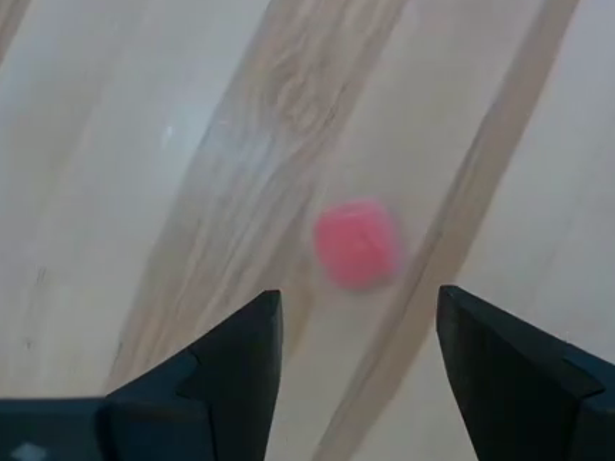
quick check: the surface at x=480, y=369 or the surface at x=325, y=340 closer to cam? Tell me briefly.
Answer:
The surface at x=480, y=369.
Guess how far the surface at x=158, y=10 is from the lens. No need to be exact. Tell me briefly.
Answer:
It's about 0.17 m away.
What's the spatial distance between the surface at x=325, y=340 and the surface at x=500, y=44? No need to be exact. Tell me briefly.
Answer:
About 0.12 m, straight-line.
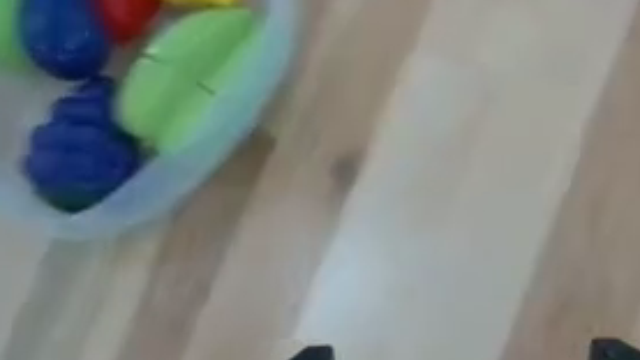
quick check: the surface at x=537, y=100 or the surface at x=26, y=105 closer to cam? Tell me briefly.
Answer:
The surface at x=537, y=100.
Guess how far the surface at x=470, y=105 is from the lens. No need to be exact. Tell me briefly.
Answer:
It's about 0.33 m away.
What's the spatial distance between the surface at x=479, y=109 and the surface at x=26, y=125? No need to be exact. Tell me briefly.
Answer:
About 0.23 m, straight-line.
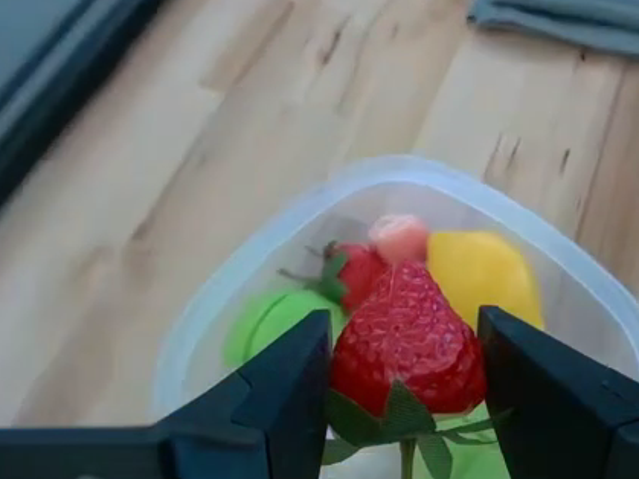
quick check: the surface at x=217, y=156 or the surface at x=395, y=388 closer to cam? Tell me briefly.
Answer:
The surface at x=395, y=388.
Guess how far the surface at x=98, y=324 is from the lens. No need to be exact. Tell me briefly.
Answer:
It's about 0.27 m away.
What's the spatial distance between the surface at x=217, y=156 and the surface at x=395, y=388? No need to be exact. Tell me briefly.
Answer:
About 0.25 m, straight-line.
